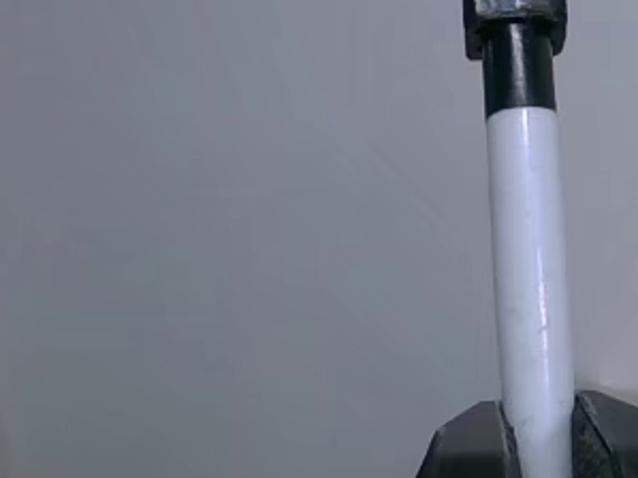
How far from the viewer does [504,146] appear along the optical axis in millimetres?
101

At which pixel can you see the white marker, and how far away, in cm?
(532,348), 9.3 cm

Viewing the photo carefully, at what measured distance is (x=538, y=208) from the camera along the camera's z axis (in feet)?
0.321

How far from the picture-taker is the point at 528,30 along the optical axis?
10.5 centimetres

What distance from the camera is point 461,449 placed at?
3.03 inches
